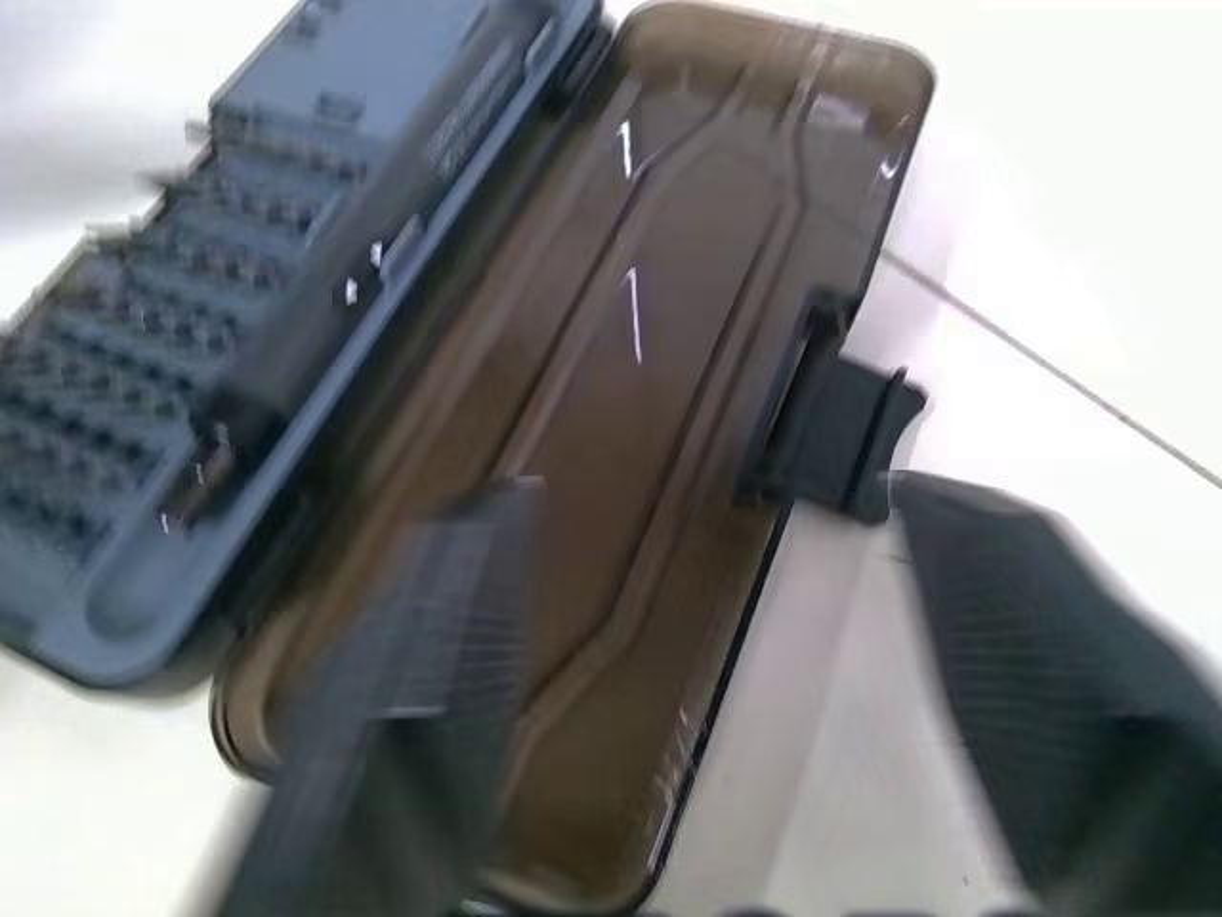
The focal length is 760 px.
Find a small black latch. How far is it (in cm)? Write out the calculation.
Location: (833, 421)
Endpoints: (773, 389), (901, 433)
Size in the image = √((901 − 773)² + (433 − 389)²) = 135 px
Real size ≈ 2.6 cm
Distance = focal length × real size ÷ size in the image = 760 × 2.6 ÷ 135 = 14.6 cm
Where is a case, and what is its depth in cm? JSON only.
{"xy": [600, 323], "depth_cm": 16.2}
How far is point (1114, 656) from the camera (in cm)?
6.3
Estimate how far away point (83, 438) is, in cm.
14.4
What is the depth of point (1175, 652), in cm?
6.3
